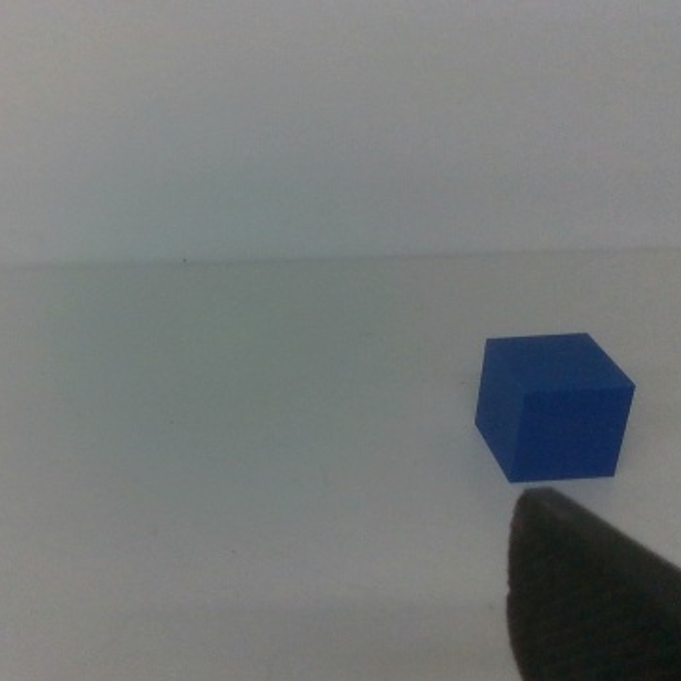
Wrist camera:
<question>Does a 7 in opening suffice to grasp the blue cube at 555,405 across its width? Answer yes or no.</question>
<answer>yes</answer>
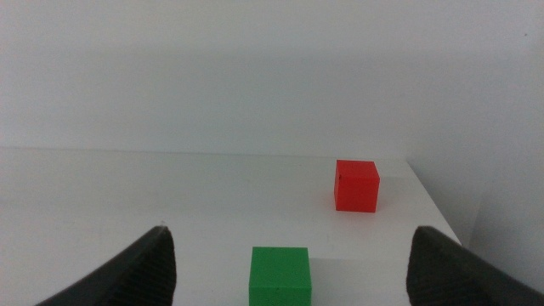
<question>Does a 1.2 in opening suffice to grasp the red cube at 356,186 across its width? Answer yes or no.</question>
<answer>no</answer>
